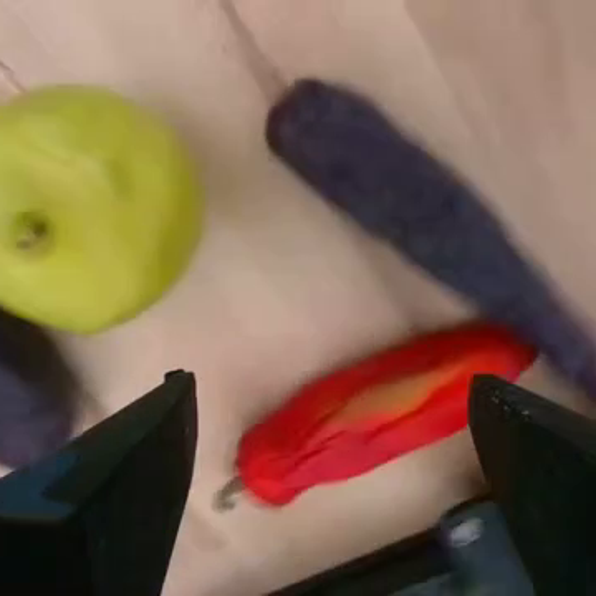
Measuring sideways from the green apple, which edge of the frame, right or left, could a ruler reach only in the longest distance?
Right
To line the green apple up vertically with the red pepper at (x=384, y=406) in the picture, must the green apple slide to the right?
Yes
